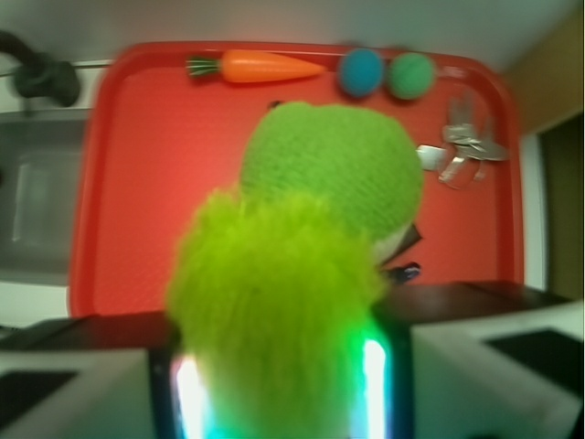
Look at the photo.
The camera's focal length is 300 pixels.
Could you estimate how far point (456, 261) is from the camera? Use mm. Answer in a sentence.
In this image, the depth of point (456, 261) is roughly 272 mm.
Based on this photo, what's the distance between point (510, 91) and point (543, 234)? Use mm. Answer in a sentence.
The vector from point (510, 91) to point (543, 234) has a length of 144 mm.
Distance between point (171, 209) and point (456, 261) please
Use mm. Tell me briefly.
The distance of point (171, 209) from point (456, 261) is about 269 mm.
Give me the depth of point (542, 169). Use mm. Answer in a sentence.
In this image, the depth of point (542, 169) is roughly 285 mm.
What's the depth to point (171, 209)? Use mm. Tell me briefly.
The camera's distance to point (171, 209) comes out to 280 mm.
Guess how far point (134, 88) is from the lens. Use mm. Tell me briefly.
Point (134, 88) appears at a camera distance of 294 mm.
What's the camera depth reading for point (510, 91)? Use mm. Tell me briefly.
The range from the camera to point (510, 91) is 274 mm.
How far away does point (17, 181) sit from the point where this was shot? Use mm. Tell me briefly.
Along the camera's viewing axis, point (17, 181) is 293 mm out.
